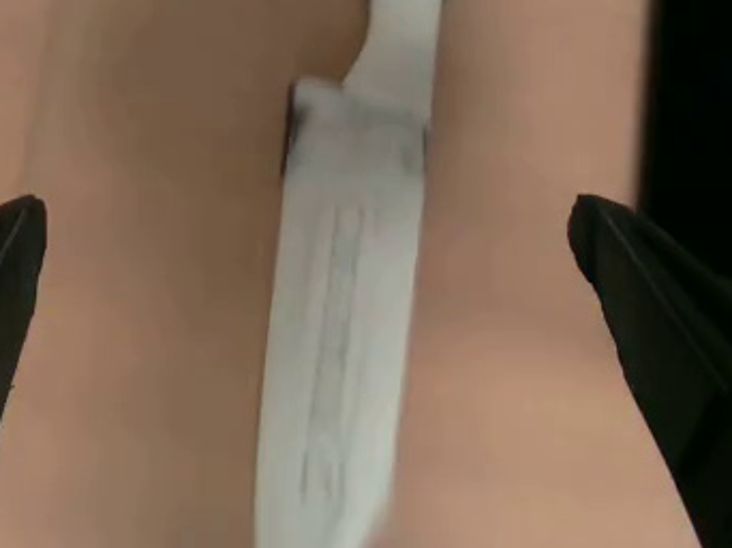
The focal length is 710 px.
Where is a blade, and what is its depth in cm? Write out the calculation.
Position in the image: (339, 339)
Edges: (282, 213), (420, 229)
Apparent size = √((420 − 282)² + (229 − 213)²) = 139 px
Actual size ≈ 4.3 cm
Depth = focal length × actual size ÷ apparent size = 710 × 4.3 ÷ 139 = 22.0 cm
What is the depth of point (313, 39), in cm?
23.1
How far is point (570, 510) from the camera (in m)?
0.208
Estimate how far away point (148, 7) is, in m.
0.233
